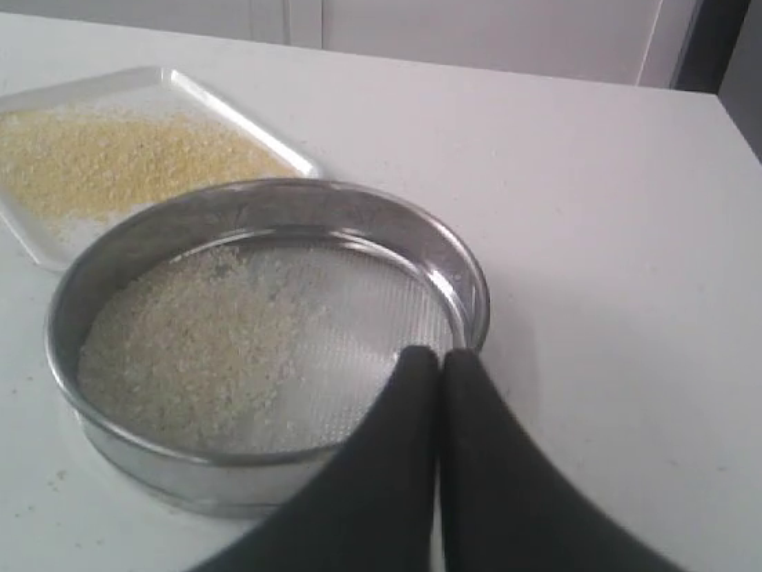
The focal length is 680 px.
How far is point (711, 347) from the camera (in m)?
0.41
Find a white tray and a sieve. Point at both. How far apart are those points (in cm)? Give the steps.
White tray: pixel (148, 91), depth ≈ 59.5 cm
Sieve: pixel (381, 281), depth ≈ 42.7 cm
Offset in the image plane ≈ 26.3 cm
Depth offset = 59.5 − 42.7 = 16.8 cm
Total distance = √(offset in the image plane² + depth offset²) = √(26.3² + 16.8²) = 31.2 cm
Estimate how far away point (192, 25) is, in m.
1.02
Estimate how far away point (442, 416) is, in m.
0.09
